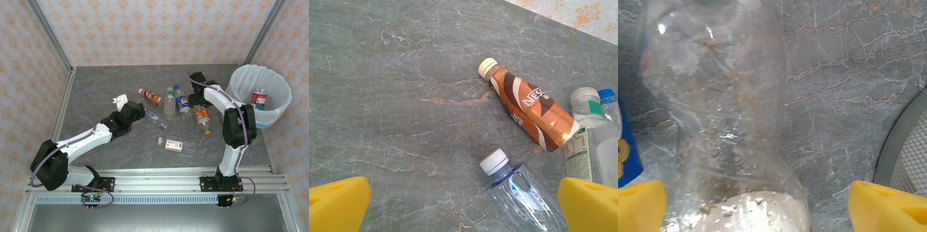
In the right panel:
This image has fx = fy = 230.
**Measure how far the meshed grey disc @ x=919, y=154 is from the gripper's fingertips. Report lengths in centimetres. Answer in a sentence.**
The distance from the fingertips to the meshed grey disc @ x=919, y=154 is 12.0 centimeters.

